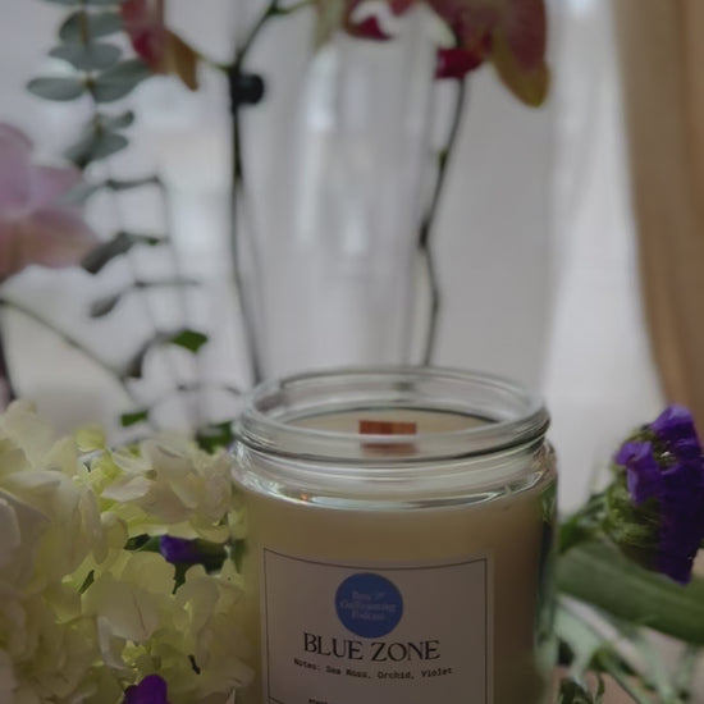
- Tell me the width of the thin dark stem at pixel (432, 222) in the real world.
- 0.005 m
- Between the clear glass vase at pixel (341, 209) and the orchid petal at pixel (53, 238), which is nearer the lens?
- the orchid petal
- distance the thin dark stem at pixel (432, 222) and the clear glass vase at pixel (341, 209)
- 0.050 m
